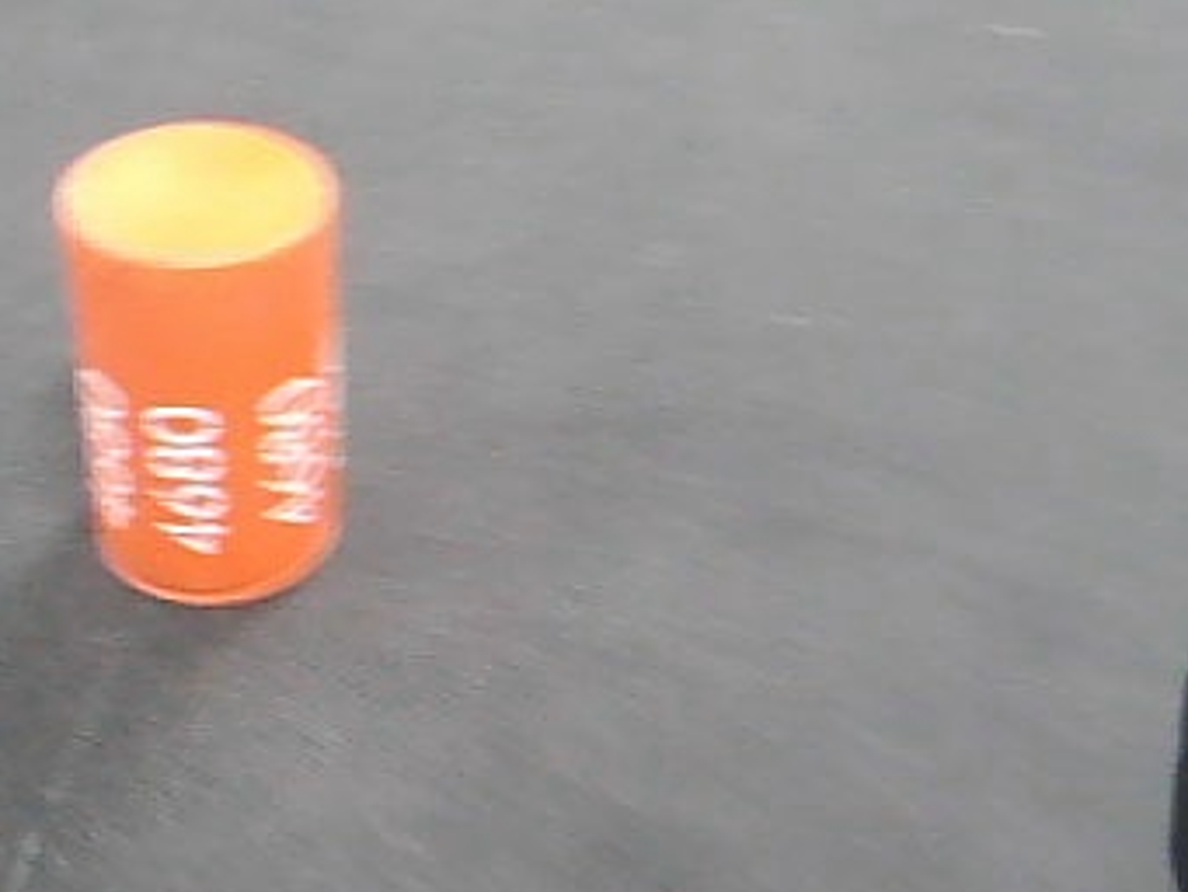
The orange cylinder located at (196,224) has a width of 4 cm.
The orange cylinder located at (196,224) lies at roughly 28 cm from the camera.
Taking its longest dimension, the orange cylinder located at (196,224) measures about 9 cm.
